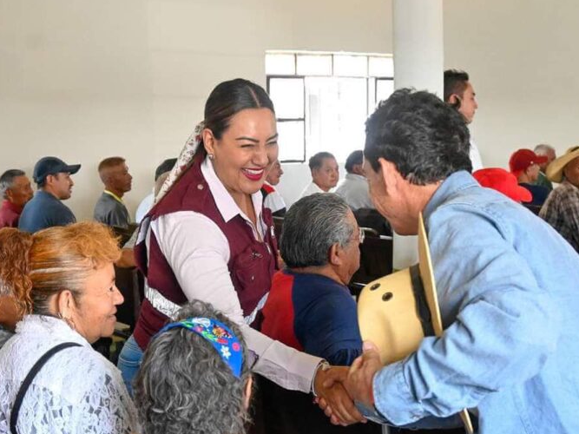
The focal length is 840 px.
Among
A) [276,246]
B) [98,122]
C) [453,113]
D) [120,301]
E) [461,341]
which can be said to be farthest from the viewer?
[98,122]

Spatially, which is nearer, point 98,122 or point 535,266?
point 535,266

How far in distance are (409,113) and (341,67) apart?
350 inches

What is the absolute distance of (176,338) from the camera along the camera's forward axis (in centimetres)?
145

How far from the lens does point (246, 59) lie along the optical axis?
31.2 ft

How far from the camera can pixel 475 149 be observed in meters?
4.60

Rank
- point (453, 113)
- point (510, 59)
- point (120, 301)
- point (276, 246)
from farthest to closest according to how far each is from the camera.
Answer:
1. point (510, 59)
2. point (276, 246)
3. point (120, 301)
4. point (453, 113)

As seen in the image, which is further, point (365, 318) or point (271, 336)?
point (271, 336)

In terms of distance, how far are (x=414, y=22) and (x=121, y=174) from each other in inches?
127

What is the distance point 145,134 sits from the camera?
8.91 m

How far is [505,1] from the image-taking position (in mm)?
11285

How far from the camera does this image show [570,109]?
12.0 m

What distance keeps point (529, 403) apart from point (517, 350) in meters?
0.16

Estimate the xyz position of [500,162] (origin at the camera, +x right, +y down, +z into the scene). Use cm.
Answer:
(280, -72, 1125)

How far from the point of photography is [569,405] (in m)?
1.34

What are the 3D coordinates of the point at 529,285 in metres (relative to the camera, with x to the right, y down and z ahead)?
(0.36, 0.10, 1.27)

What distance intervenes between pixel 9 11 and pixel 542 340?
25.6 ft

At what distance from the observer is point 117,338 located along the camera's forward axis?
5619 millimetres

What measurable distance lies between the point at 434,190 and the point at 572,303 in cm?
30

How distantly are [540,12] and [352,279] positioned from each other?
25.4 ft

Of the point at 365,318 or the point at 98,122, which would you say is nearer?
the point at 365,318

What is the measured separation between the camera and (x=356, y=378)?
1509mm

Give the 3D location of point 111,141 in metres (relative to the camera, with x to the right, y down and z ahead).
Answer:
(-1.83, -0.78, 8.69)
